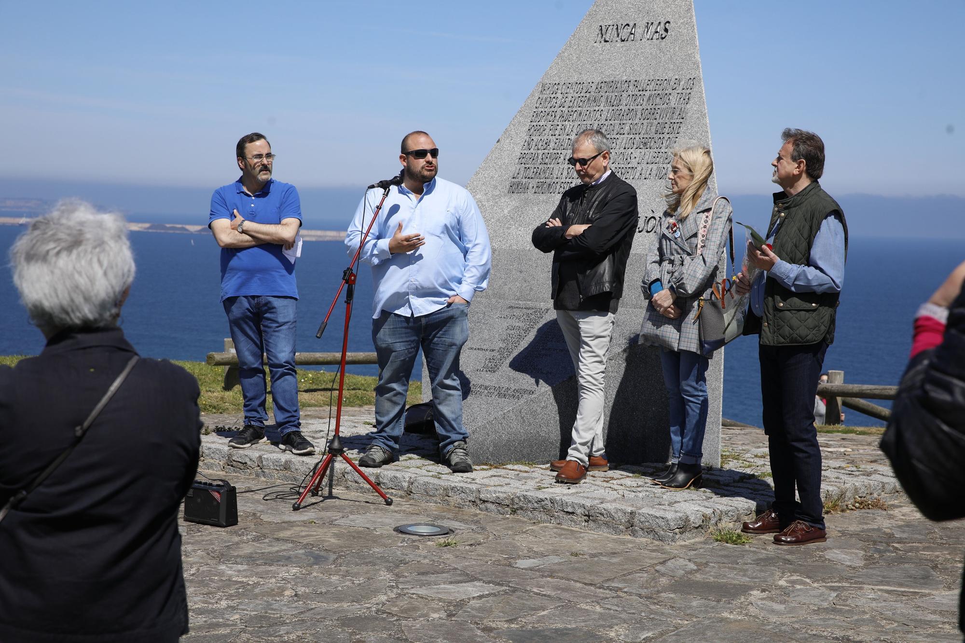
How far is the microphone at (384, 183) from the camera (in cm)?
625.8
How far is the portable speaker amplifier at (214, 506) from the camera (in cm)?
534.0
